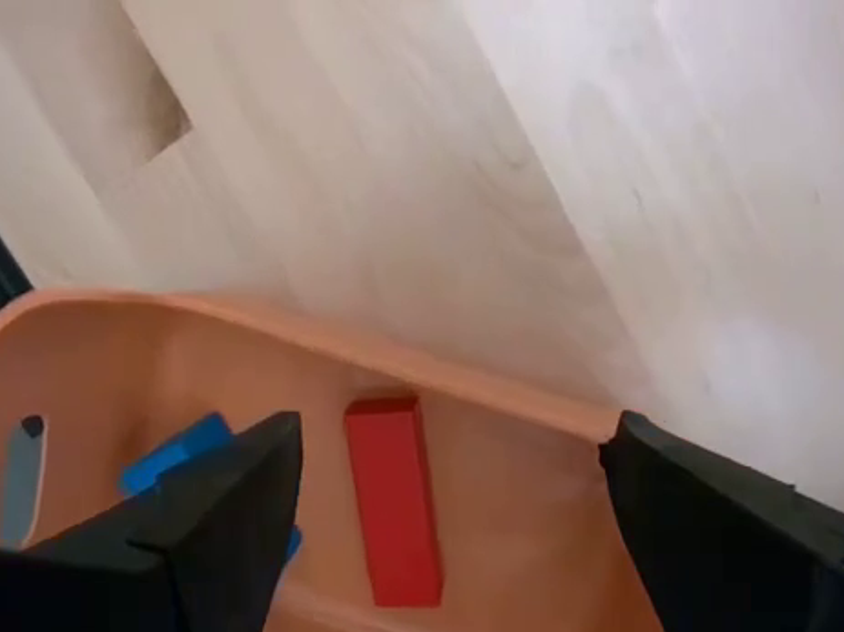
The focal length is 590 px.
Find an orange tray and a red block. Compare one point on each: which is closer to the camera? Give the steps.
Orange tray: pixel (92, 365), depth ≈ 18.3 cm
Red block: pixel (392, 503), depth ≈ 20.6 cm
Compare the depths: 18.3 < 20.6
Closer to the camera: orange tray
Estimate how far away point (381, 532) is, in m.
0.21
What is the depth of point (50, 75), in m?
0.21
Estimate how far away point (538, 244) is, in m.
0.19
